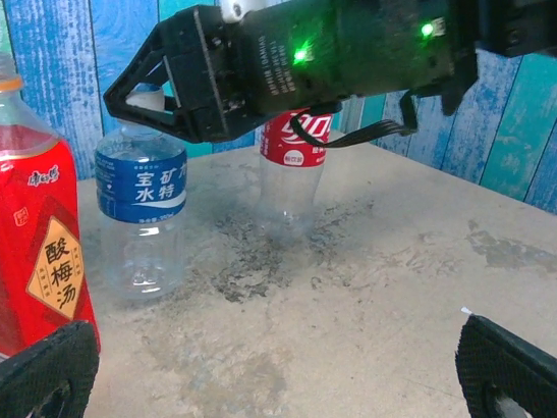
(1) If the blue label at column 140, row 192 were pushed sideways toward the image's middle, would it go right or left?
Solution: right
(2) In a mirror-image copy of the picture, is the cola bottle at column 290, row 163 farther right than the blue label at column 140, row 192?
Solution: no
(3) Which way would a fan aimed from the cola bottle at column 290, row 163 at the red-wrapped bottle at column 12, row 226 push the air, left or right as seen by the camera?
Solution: left
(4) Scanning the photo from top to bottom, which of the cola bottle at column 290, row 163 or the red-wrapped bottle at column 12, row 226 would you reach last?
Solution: the red-wrapped bottle
